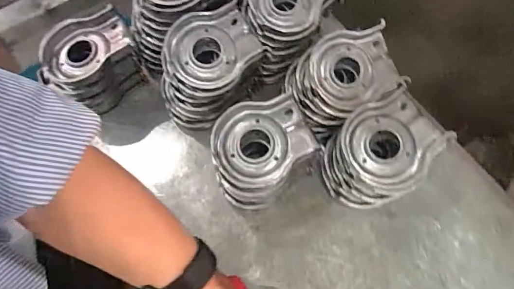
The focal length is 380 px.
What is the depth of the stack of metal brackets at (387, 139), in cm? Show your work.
Opposite edges: (333, 198), (425, 110)
True size ≈ 16.8 cm
Size in the image = √((425 − 333)² + (198 − 110)²) = 127 px
Depth = focal length × true size / size in the image = 380 × 16.8 / 127 = 50.3 cm
